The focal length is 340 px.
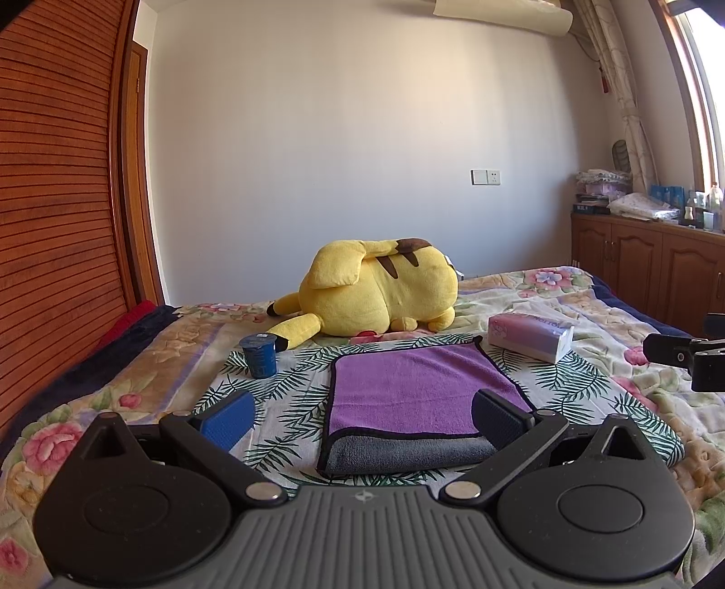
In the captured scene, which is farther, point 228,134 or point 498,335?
point 228,134

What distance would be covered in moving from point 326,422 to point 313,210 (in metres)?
1.430

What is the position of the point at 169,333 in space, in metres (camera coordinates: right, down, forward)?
(-0.488, 0.048, 0.733)

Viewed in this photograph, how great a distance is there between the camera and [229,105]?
1.446 meters

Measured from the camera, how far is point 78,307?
1.840 ft

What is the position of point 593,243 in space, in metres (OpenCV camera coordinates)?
(1.249, -0.388, 1.518)

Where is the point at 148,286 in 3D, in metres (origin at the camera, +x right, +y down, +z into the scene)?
(-1.191, -0.149, 1.562)

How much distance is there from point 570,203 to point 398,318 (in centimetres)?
159.8

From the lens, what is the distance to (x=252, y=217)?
65.16 inches

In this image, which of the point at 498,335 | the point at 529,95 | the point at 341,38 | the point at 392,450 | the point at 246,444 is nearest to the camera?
the point at 392,450

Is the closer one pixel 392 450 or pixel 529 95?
pixel 392 450

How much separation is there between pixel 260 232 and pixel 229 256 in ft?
0.727

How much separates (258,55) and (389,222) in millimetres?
1212

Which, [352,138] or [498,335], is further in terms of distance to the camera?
[352,138]

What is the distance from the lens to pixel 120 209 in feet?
2.347

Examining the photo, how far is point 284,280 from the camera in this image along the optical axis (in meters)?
1.772

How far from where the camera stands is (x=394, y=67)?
1.429 metres

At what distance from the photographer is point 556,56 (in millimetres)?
1365

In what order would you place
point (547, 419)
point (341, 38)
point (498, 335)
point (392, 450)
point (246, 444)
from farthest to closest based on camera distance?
point (341, 38)
point (498, 335)
point (246, 444)
point (392, 450)
point (547, 419)

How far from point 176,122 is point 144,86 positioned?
1.248 feet

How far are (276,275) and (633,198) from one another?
195.3 cm

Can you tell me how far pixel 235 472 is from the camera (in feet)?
0.214

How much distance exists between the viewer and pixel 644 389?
0.417m
